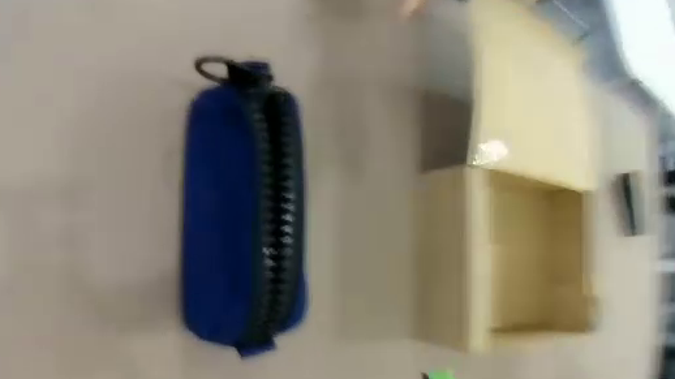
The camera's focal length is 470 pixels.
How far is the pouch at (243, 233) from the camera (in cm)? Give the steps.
Real size ≈ 21.6 cm
Edge pixels: (243, 61), (243, 356)
Size in pixels = 356 - 61 = 295 px
Depth = focal length × real size / size in pixels = 470 × 21.6 / 295 = 34.4 cm
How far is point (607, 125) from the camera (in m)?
0.709
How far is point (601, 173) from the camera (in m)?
0.688
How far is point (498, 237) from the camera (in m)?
0.558
